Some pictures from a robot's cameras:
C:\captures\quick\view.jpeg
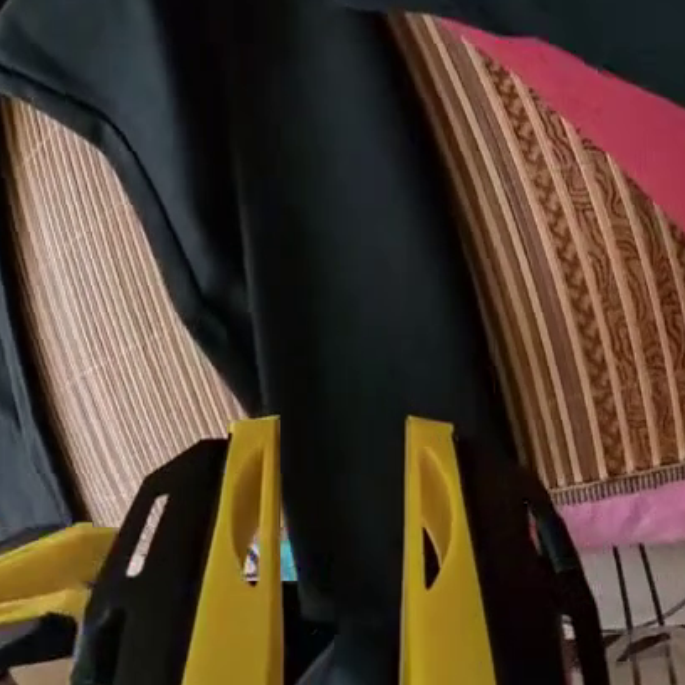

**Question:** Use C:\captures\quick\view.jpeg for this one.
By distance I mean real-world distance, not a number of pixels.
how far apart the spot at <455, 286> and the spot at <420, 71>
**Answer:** 9.6 centimeters

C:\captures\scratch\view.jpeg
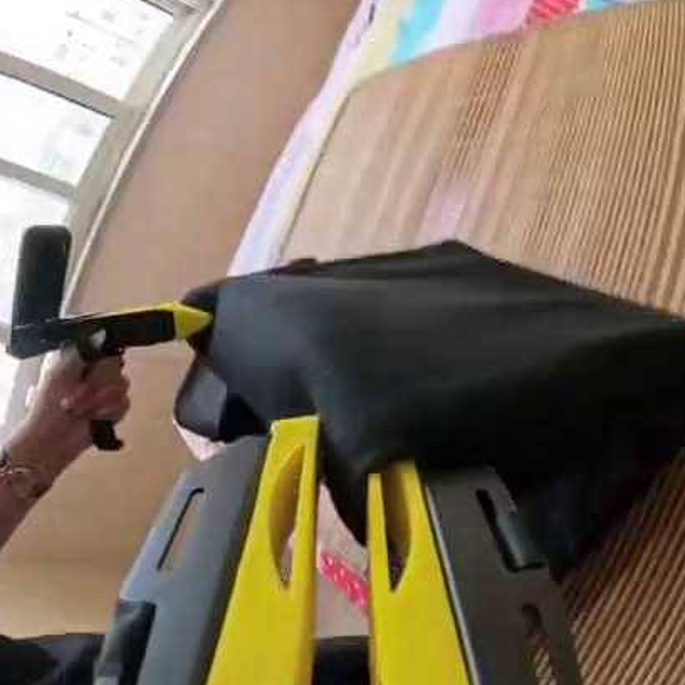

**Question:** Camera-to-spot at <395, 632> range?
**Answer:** 6.3 centimeters

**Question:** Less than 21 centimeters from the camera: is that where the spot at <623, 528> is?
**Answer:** no

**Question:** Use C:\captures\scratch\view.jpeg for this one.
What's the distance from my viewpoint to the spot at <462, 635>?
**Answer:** 6.2 centimeters

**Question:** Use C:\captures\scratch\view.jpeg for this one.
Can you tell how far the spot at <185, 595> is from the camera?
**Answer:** 6.8 centimeters

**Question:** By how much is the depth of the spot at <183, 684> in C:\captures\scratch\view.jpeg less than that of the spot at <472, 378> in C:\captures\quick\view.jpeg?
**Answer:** 14.1 centimeters

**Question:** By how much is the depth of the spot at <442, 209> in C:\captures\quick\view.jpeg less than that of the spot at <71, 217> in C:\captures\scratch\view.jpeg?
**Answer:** 111.1 centimeters

